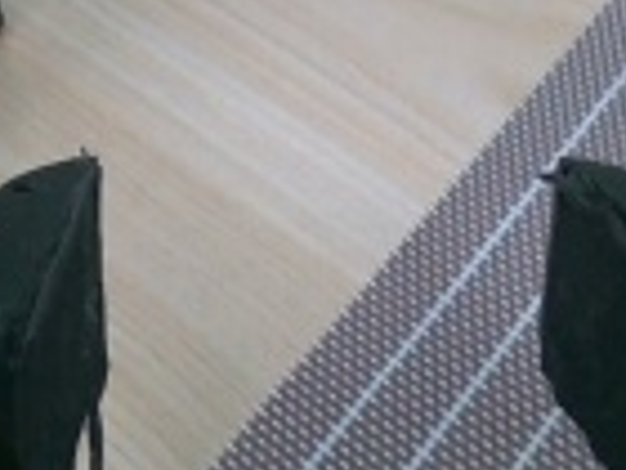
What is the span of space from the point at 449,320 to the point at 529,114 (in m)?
0.048

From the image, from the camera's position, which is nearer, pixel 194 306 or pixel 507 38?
pixel 194 306

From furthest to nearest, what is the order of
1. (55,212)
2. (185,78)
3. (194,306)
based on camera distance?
1. (185,78)
2. (194,306)
3. (55,212)

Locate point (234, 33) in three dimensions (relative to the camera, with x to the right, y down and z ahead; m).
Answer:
(-0.017, -0.043, 0.206)

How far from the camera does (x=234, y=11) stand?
20.9 centimetres

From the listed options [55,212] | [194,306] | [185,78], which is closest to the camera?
[55,212]

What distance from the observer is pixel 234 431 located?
0.533ft

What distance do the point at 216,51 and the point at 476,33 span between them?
55 mm

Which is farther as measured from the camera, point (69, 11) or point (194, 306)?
point (69, 11)

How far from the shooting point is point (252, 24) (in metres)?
0.207

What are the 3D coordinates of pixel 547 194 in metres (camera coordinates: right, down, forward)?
(0.043, -0.008, 0.184)

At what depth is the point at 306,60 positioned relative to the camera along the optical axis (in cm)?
20.2

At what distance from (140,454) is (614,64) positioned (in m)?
0.120

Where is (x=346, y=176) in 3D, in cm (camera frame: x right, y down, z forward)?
(0.6, -1.1, 18.7)

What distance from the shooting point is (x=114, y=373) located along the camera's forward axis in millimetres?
167

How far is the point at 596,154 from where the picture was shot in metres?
0.188

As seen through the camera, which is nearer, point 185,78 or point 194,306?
point 194,306

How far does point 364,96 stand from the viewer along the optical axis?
0.645 ft

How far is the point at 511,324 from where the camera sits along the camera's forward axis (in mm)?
171

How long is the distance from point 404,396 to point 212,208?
0.166 feet

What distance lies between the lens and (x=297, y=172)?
0.616 feet

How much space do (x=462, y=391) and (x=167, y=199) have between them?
0.213 ft

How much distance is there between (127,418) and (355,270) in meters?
0.048
